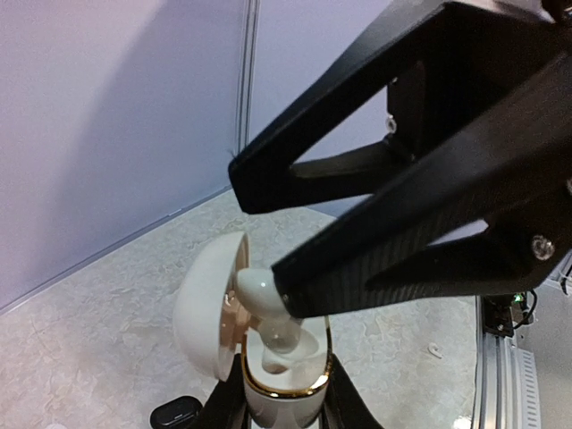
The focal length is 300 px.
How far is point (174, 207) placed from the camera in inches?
29.92

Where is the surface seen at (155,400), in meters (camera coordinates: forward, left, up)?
(0.306, 0.161, -0.238)

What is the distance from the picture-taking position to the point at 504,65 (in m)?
0.06

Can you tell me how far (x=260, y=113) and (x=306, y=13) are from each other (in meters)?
0.32

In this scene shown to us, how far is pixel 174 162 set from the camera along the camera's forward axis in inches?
28.04

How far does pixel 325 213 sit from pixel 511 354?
1.941ft

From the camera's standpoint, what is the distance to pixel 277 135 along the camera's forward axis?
2.67 inches

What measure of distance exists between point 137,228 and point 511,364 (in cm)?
81.7

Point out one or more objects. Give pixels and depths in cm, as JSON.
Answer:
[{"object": "white earbud", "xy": [261, 290], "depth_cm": 7.2}, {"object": "white charging case", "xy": [279, 393], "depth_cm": 5.8}]

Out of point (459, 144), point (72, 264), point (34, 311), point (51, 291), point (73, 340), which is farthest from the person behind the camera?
point (72, 264)

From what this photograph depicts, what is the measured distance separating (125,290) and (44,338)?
17.0cm

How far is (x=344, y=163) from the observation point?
0.09 meters

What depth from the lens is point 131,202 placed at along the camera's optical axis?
62.6 centimetres

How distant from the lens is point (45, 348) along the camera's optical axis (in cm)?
32.7

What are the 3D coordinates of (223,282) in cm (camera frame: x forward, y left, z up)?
(7.0, 1.4, -1.7)

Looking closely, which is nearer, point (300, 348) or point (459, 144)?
point (459, 144)

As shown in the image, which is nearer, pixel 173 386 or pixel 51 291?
pixel 173 386

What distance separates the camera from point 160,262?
0.56m
